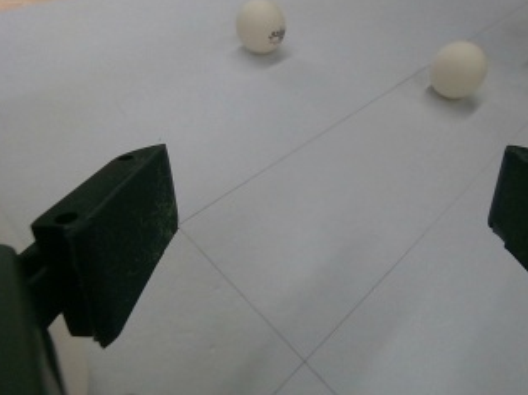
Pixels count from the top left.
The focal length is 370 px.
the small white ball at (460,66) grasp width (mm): 39
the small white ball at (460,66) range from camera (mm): 252
